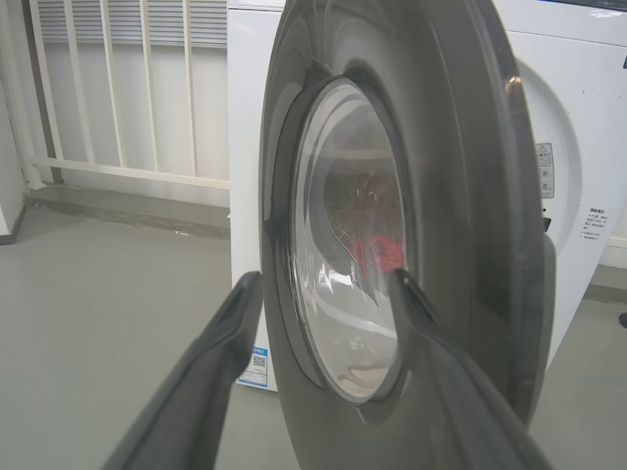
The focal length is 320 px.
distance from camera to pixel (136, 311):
1027 millimeters
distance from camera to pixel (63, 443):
591 millimeters
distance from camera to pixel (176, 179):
1658 millimeters
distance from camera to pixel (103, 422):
643 millimeters
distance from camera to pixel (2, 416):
632 millimeters
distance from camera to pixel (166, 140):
1612 millimeters
